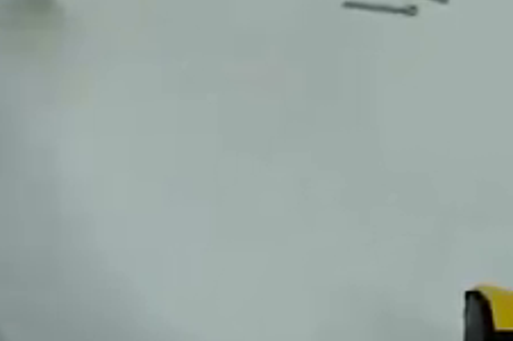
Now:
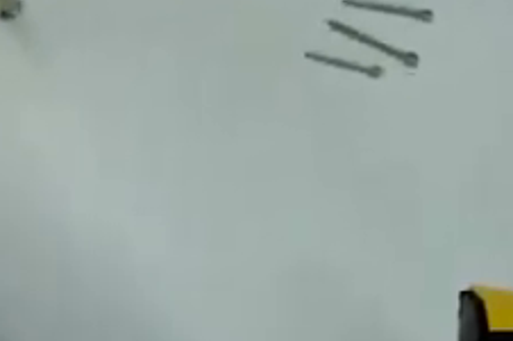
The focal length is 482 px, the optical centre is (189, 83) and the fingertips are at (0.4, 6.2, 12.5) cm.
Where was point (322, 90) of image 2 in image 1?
[362, 32]
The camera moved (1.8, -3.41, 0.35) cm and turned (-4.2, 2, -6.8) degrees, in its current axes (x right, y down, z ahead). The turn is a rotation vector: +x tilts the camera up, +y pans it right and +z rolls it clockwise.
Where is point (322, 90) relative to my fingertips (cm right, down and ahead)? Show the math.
In image 1: (362, 32)
Lens distortion: small
Corrected for the turn = (362, 32) rotated by (4.2, -2, 6.8) degrees = (352, 17)
Shift in y = 17 - 90 = -73 px
Pixels from centre = 17 - 83 = -66 px
Depth = (focal length · move down - pixels from centre · move ahead) / shift = (482 · (-3.41) - (-66) · 0.35) / (-73) = (-1643.62 - (-23.1)) / (-73) = -1620.52 / (-73) = 22.2 cm
Right of the camera ≈ 6.3 cm
Down from the camera ≈ 0.3 cm
Offset = (right, down, depth) - fingertips = (6.3, 0.3, 22.2) - (0.4, 6.2, 12.5) = (5.9, -5.9, 9.7) cm
Between the fingers? no
